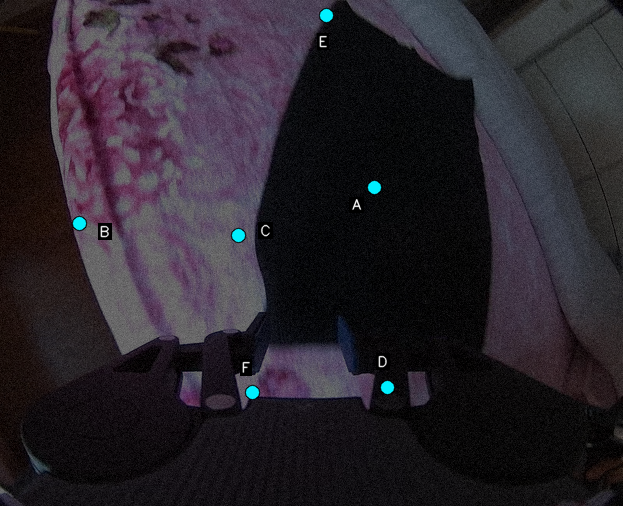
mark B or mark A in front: mark B
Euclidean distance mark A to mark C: 164 mm
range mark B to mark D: 230 mm
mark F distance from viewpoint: 205 mm
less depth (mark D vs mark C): mark D
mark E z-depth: 431 mm
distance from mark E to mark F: 616 mm
